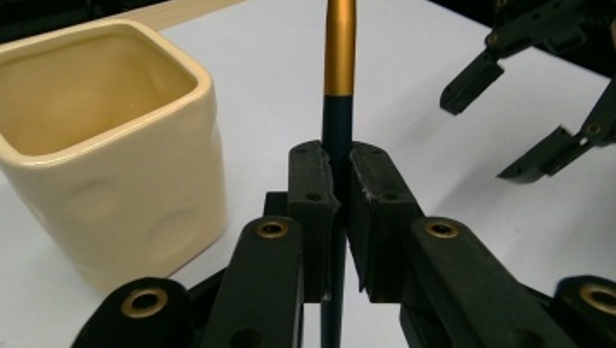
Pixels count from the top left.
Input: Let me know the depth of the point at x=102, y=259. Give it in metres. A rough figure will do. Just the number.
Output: 0.16
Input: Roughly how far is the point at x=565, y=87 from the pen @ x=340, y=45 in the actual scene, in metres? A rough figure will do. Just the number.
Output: 0.41
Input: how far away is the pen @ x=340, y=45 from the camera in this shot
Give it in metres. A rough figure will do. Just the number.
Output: 0.09
